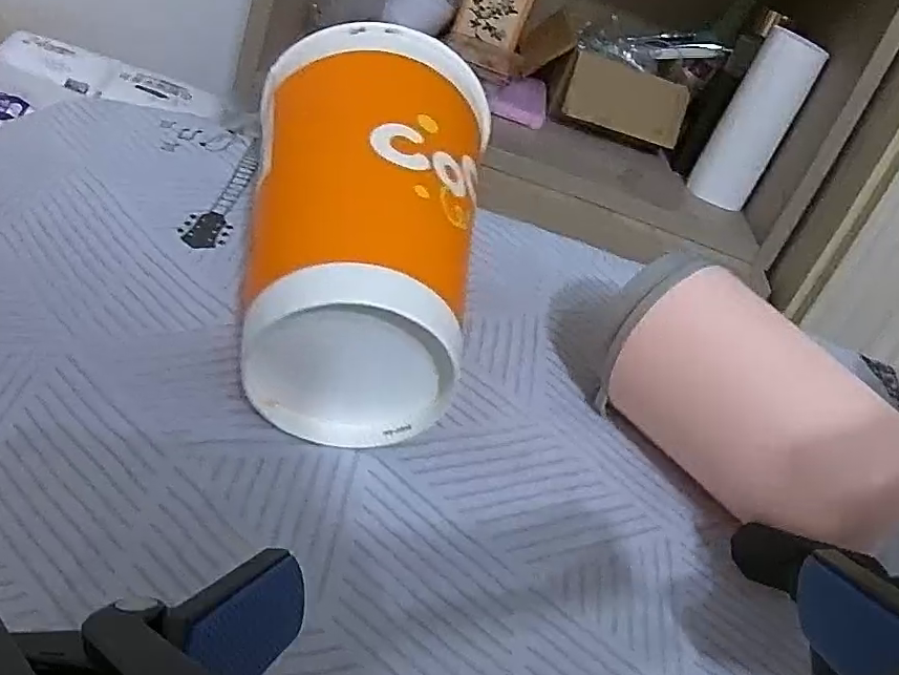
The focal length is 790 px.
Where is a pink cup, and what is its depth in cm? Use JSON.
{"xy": [742, 401], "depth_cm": 24.7}
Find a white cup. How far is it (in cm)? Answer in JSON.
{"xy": [421, 3], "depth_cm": 69.7}
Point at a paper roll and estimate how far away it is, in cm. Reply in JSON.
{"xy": [788, 64], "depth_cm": 62.1}
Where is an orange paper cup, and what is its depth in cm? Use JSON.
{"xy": [375, 117], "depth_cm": 22.6}
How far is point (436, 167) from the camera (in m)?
0.228
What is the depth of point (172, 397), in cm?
20.8
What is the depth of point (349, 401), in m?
0.209
